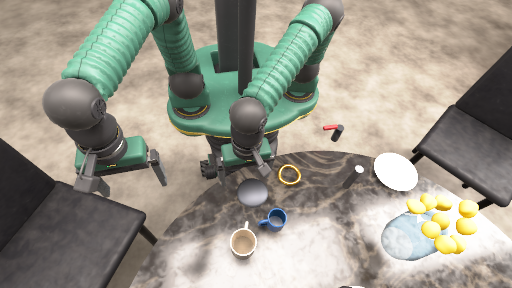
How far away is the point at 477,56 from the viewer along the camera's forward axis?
2942 mm

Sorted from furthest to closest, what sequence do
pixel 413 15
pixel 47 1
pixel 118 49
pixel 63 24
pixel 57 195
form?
pixel 413 15, pixel 47 1, pixel 63 24, pixel 57 195, pixel 118 49

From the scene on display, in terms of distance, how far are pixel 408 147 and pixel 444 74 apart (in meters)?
1.14

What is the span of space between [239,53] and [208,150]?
131.4 centimetres

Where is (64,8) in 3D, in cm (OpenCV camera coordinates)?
(-212.5, -150.3, 298.0)

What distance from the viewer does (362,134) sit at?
2245 millimetres

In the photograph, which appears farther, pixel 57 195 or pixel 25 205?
pixel 57 195

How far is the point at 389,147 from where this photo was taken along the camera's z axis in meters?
2.19

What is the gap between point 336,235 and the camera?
102.6 centimetres

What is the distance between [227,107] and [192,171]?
1.13m

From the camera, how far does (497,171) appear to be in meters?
1.50

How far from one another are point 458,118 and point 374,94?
34.92 inches

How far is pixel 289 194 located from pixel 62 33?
2.98 m

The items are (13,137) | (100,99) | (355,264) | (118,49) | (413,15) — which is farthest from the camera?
(413,15)

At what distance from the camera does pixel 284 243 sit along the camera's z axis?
3.274ft

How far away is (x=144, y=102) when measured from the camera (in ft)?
7.54

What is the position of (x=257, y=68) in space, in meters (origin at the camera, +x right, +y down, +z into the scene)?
(0.006, -0.300, 1.068)

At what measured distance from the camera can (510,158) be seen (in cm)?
155.1

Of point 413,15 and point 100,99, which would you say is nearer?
point 100,99

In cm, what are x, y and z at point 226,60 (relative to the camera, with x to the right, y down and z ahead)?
(-11.3, -31.9, 102.5)

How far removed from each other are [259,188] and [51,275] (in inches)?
35.92

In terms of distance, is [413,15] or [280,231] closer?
[280,231]

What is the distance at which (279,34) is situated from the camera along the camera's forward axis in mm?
2949
